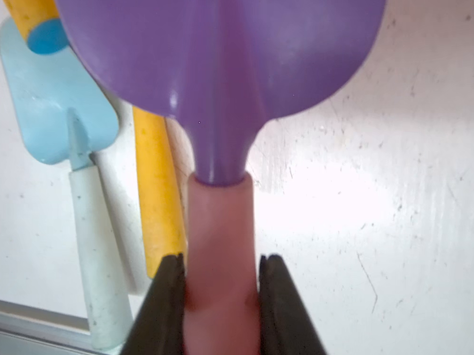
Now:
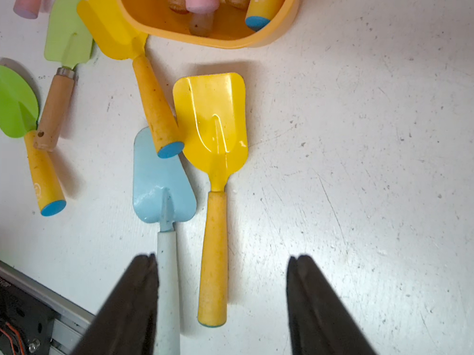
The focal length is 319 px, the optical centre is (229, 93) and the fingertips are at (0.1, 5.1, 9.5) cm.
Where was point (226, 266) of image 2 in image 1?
[176, 192]
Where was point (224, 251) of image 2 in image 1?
[170, 172]
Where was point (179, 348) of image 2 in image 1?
[130, 315]
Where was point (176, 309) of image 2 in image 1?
[116, 268]
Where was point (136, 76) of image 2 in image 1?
out of view
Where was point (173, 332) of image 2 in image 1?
[117, 299]
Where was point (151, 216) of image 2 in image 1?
[55, 153]
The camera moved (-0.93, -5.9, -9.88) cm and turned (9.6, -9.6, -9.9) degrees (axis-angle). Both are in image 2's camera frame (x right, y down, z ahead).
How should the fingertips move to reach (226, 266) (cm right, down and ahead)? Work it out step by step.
Match in image 1: (176, 192)
Lens distortion: small, but non-square pixels can throw off triangulation
Depth by eye ~ 27.8 cm
Right of the camera ~ -0.3 cm
Down from the camera ~ 14.1 cm
Offset = (right, down, depth) - fingertips = (-0.3, 14.1, 27.8) - (0.1, 5.1, 9.5) = (-0.4, 9.0, 18.3) cm
Would the fingertips close on that exact spot? no
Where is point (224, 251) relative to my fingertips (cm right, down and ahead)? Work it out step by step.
Match in image 1: (170, 172)
Lens distortion: small, but non-square pixels can throw off triangulation
Depth by eye ~ 28.0 cm
Right of the camera ~ -0.4 cm
Down from the camera ~ 12.9 cm
Offset = (right, down, depth) - fingertips = (-0.4, 12.9, 28.0) - (0.1, 5.1, 9.5) = (-0.5, 7.8, 18.5) cm
Would the fingertips close on that exact spot? no
